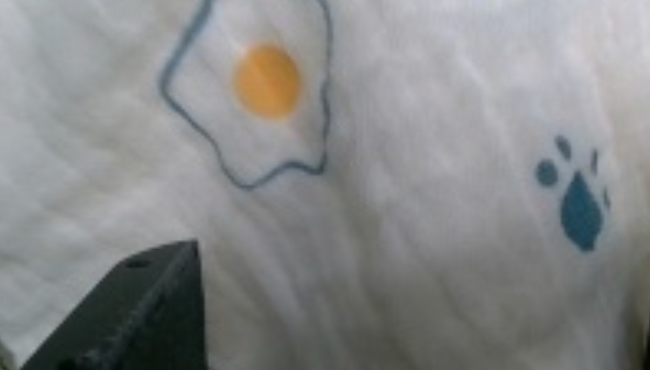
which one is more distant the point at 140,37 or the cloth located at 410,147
point at 140,37

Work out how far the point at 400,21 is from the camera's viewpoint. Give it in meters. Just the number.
0.085

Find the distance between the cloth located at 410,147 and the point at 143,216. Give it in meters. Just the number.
0.037

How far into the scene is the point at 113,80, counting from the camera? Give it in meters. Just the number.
0.100

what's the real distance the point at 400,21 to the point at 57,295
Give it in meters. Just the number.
0.059

